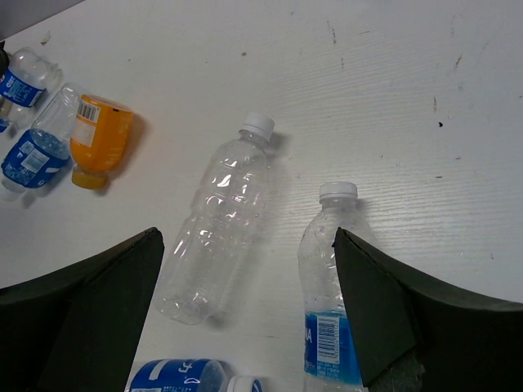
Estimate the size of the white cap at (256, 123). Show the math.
Actual size ≈ 2.8 cm
Endpoints: (246, 119), (272, 130)
Size in pixels = √((272 - 246)² + (130 - 119)²) = 28 px
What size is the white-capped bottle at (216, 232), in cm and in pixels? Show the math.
Actual size ≈ 20.9 cm
Endpoints: (178, 320), (267, 118)
Size in pixels = √((267 - 178)² + (320 - 118)²) = 221 px
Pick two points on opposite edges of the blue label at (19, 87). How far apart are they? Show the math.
Actual size ≈ 3.7 cm
Endpoints: (12, 100), (23, 81)
Size in pixels = √((23 - 12)² + (100 - 81)²) = 22 px
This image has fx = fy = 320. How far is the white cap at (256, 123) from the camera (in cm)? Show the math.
Distance = focal length × actual size / size in pixels = 320 × 2.8 / 28 = 32.0 cm
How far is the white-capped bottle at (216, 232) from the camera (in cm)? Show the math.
Distance = focal length × actual size / size in pixels = 320 × 20.9 / 221 = 30.3 cm
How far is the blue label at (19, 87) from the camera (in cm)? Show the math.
Distance = focal length × actual size / size in pixels = 320 × 3.7 / 22 = 53.8 cm
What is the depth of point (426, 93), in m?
0.29
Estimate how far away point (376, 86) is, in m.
0.31
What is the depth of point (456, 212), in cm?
26.1
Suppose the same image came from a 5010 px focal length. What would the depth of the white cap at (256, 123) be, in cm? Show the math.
Distance = focal length × actual size / size in pixels = 5010 × 2.8 / 28 = 501.0 cm
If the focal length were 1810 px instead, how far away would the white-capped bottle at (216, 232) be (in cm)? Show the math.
Distance = focal length × actual size / size in pixels = 1810 × 20.9 / 221 = 171.2 cm
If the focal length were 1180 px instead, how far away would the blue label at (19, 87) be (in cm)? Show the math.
Distance = focal length × actual size / size in pixels = 1180 × 3.7 / 22 = 198.5 cm
